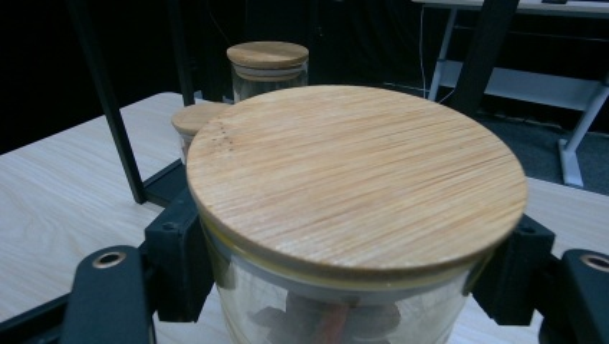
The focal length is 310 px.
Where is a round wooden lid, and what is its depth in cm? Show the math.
Location: (358, 188)
Opposite edges: (190, 187), (526, 187)
Span in pixels = 526 - 190 = 336 px
True span: about 6.6 cm
Distance from the camera = focal length * true span / span in pixels = 310 * 6.6 / 336 = 6.1 cm
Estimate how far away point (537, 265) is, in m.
0.068
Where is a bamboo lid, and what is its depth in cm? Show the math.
Location: (260, 55)
Opposite edges: (227, 55), (308, 55)
Span in pixels = 308 - 227 = 81 px
True span: about 6.3 cm
Distance from the camera = focal length * true span / span in pixels = 310 * 6.3 / 81 = 24.1 cm
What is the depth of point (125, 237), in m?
0.312
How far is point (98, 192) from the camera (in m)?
0.370
